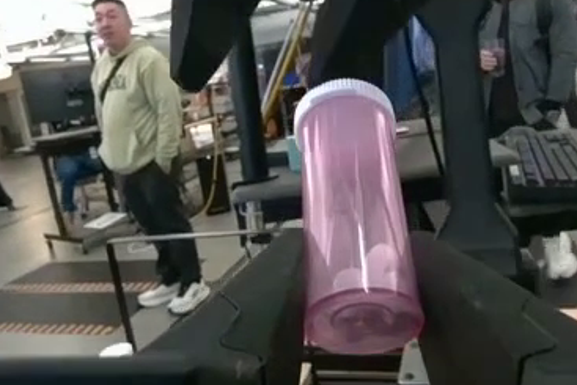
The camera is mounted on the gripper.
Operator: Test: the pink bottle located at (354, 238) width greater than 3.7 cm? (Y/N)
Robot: N.
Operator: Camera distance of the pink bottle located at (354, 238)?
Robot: Approximately 0.10 m.
